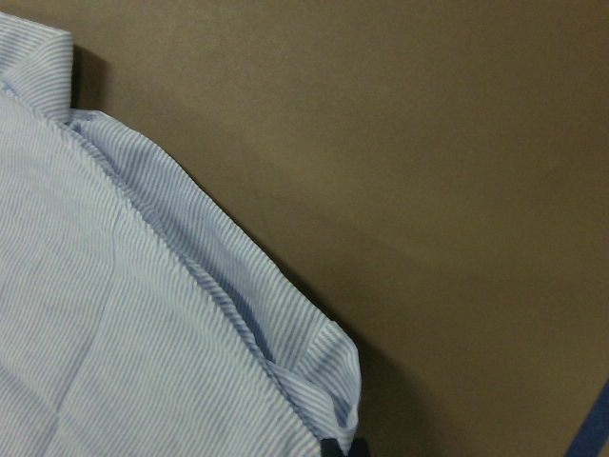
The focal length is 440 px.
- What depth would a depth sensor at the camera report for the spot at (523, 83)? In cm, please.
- 18.1 centimetres.
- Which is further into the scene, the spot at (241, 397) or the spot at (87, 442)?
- The spot at (87, 442).
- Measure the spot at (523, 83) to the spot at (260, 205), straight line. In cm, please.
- 12.5 centimetres.
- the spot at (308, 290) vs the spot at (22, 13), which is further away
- The spot at (22, 13).
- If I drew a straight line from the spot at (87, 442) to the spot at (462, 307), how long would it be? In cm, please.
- 18.7 centimetres.
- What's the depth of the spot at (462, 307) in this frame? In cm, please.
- 18.5 centimetres.
